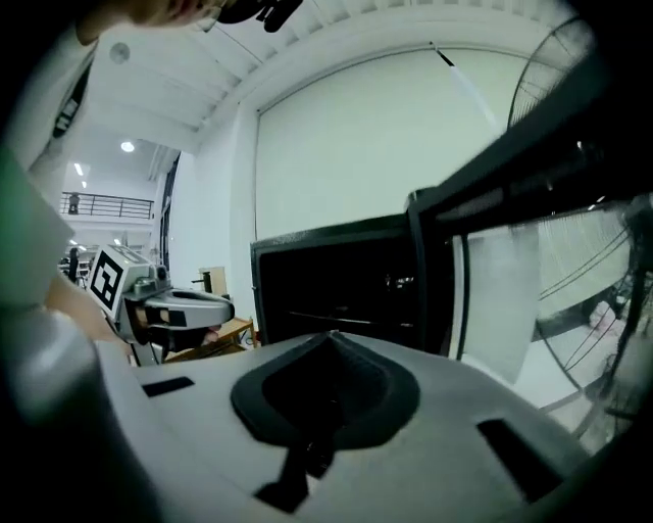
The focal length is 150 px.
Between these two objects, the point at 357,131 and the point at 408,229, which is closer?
the point at 408,229

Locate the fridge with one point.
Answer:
(337,287)

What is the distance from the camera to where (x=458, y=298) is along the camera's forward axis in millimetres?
116

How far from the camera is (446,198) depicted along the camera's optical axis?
101 mm

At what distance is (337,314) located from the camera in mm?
346

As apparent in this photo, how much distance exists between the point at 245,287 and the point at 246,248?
30.5 centimetres

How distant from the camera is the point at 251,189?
46.74 inches

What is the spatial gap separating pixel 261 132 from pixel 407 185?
144.4 centimetres

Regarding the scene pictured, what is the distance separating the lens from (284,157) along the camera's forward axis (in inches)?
41.15

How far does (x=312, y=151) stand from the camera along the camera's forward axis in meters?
0.928

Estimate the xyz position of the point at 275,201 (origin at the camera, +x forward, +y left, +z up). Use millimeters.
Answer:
(1084, 395, 427)

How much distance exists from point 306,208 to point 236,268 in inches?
26.58

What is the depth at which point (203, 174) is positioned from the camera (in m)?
1.325

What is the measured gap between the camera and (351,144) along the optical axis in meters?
0.805

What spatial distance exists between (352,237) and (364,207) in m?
0.629

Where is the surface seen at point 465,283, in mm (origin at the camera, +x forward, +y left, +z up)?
(110, -122, -22)

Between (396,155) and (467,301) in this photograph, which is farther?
(396,155)

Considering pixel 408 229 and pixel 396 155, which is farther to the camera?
pixel 396 155
